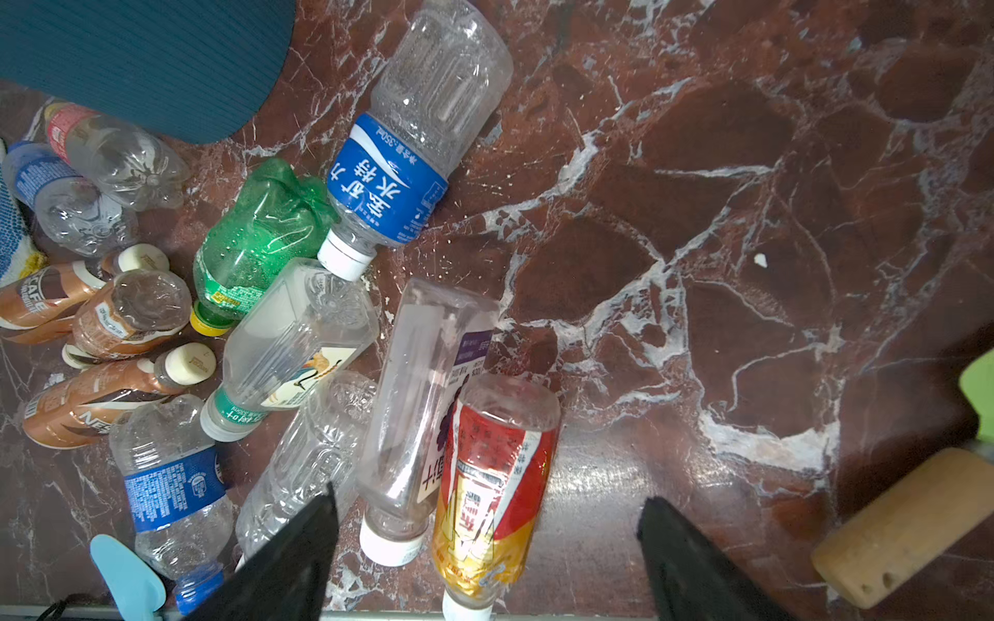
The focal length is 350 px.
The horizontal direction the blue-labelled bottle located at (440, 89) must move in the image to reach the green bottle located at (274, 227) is left.
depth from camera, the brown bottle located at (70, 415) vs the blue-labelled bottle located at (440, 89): farther
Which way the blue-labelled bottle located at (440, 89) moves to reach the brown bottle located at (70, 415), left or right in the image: left.
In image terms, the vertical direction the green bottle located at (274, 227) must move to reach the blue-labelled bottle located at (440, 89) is up.
